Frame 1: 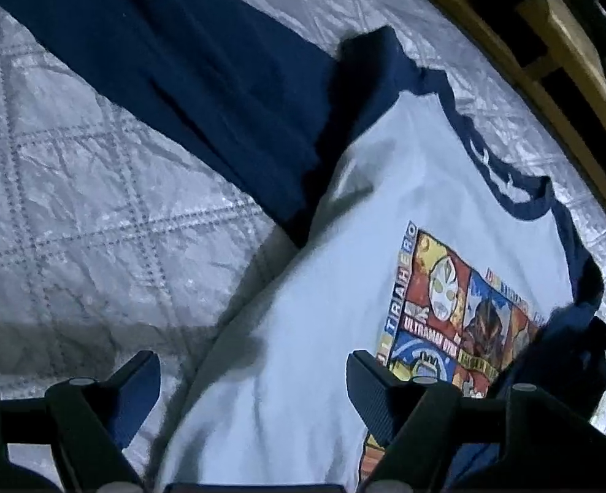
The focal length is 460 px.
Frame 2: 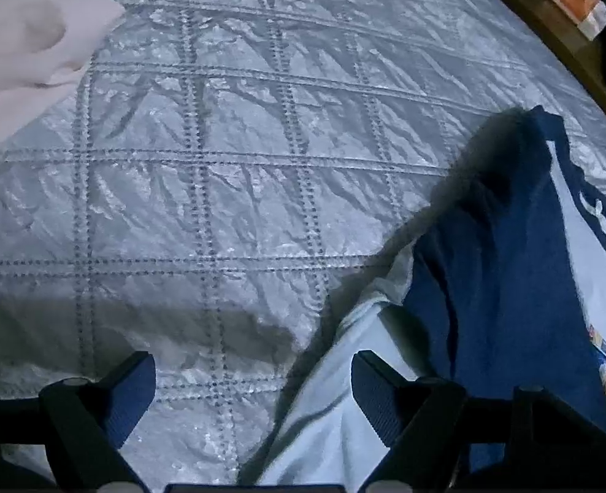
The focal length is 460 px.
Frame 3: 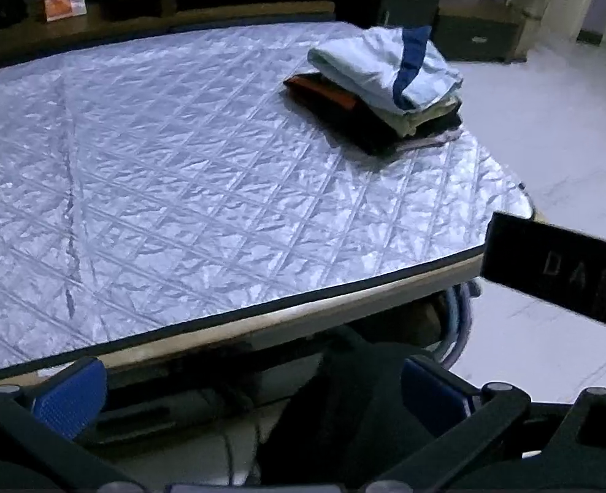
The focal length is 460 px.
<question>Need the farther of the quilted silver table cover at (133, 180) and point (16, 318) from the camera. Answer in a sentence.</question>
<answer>Checking the quilted silver table cover at (133, 180) against point (16, 318), the farther from the camera turns out to be the quilted silver table cover at (133, 180).</answer>
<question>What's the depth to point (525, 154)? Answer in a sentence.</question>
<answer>From the viewpoint of this photo, point (525, 154) is 1470 mm away.</answer>
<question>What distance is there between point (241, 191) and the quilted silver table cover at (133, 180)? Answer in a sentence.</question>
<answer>The Euclidean distance from point (241, 191) to the quilted silver table cover at (133, 180) measures 141 mm.</answer>
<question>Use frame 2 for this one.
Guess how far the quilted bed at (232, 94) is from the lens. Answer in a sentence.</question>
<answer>The picture puts the quilted bed at (232, 94) at a depth of 216 mm.</answer>
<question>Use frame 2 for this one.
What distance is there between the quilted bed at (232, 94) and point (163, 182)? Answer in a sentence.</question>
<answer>The segment joining the quilted bed at (232, 94) and point (163, 182) has a length of 60 mm.</answer>
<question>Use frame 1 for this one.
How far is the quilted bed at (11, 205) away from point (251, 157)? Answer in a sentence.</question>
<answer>The 3D distance between the quilted bed at (11, 205) and point (251, 157) comes to 119 mm.</answer>
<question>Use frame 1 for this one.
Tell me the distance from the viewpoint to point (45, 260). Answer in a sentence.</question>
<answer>From the lens, point (45, 260) is about 160 mm away.</answer>
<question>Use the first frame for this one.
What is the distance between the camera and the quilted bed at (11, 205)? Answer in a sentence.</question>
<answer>The depth of the quilted bed at (11, 205) is 157 mm.</answer>
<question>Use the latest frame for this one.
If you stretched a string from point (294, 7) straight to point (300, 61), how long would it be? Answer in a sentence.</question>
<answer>A straight line from point (294, 7) to point (300, 61) would be 649 mm long.</answer>
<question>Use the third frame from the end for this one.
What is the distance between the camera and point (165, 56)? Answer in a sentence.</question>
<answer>From the lens, point (165, 56) is about 216 mm away.</answer>
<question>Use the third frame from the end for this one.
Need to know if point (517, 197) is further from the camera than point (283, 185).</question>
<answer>Yes</answer>
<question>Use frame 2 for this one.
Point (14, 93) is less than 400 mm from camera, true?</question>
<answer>Yes</answer>
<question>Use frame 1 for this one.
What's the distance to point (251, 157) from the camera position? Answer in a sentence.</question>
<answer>Point (251, 157) has a depth from the camera of 230 mm.</answer>
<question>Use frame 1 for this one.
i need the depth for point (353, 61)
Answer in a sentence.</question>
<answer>The z-distance from the camera to point (353, 61) is 290 mm.</answer>
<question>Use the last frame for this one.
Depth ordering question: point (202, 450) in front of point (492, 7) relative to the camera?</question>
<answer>Yes</answer>
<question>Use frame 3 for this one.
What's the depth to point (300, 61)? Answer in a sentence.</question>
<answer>The picture puts point (300, 61) at a depth of 822 mm.</answer>
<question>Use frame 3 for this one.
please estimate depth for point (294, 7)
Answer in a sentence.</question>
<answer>The estimated depth of point (294, 7) from the camera is 1325 mm.</answer>
